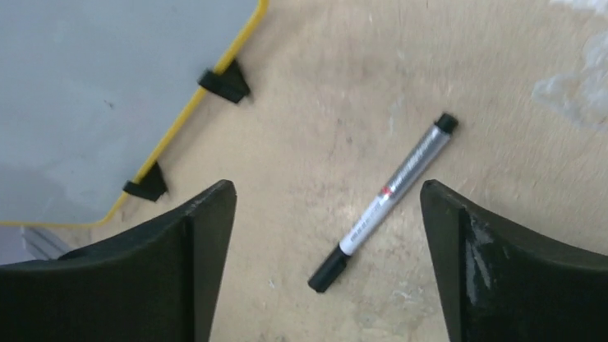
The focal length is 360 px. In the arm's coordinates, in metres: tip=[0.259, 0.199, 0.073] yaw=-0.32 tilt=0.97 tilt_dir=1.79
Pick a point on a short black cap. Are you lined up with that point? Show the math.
Short black cap: at (332, 267)
Going straight down, the gripper lands at: (394, 195)
Gap right in the picture ~ -0.042 m
Gap up in the picture ~ -0.049 m
Picture right, in the arm's axes = (cos(yaw), sin(yaw)) = (cos(-0.32), sin(-0.32)) = (0.949, -0.315)
Picture up, in the arm's axes = (-sin(yaw), cos(yaw)) = (0.315, 0.949)
Move = gap right * picture right + gap up * picture up = -0.042 * (0.949, -0.315) + (-0.049) * (0.315, 0.949) = (-0.055, -0.033) m
Goal = tip + move = (0.259, 0.199) + (-0.055, -0.033) = (0.204, 0.166) m
Distance to move = sqrt((-0.055)**2 + (-0.033)**2) = 0.064 m
Lined up (within 0.02 m)? 0.064 >= 0.02, so no
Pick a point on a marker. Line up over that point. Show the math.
Marker: at (434, 140)
Going straight down, the gripper lands at: (394, 195)
Gap right in the picture ~ 0.024 m
Gap up in the picture ~ 0.029 m
Picture right, in the arm's axes = (cos(yaw), sin(yaw)) = (cos(-0.32), sin(-0.32)) = (0.949, -0.315)
Picture up, in the arm's axes = (-sin(yaw), cos(yaw)) = (0.315, 0.949)
Move = gap right * picture right + gap up * picture up = 0.024 * (0.949, -0.315) + 0.029 * (0.315, 0.949) = (0.032, 0.020) m
Goal = tip + move = (0.259, 0.199) + (0.032, 0.020) = (0.291, 0.219) m
Distance to move = sqrt(0.032**2 + 0.020**2) = 0.038 m
Lined up already (within 0.02 m)? 0.038 >= 0.02, so no
